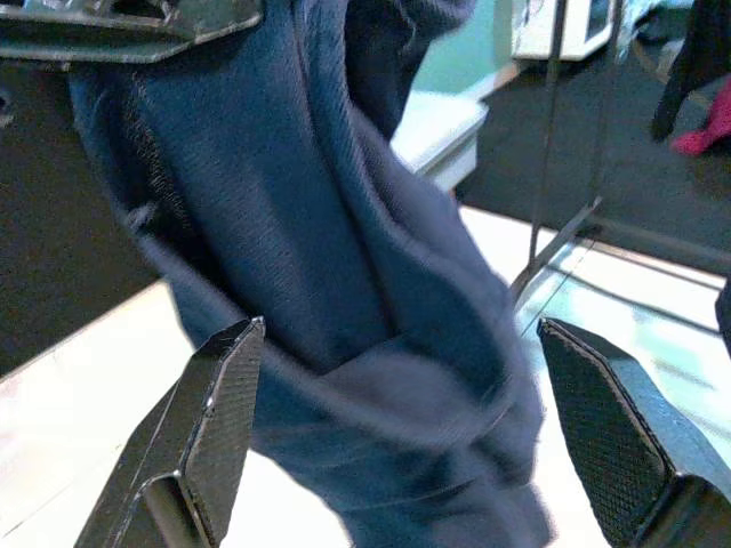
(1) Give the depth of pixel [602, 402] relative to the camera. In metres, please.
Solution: ~0.085 m
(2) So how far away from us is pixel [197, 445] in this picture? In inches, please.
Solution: ~2.8 in
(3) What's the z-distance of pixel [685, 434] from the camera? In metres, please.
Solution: ~0.072 m
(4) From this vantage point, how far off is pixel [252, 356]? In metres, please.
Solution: ~0.102 m
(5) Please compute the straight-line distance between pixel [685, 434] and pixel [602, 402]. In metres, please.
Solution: ~0.015 m
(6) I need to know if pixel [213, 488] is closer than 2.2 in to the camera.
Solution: No
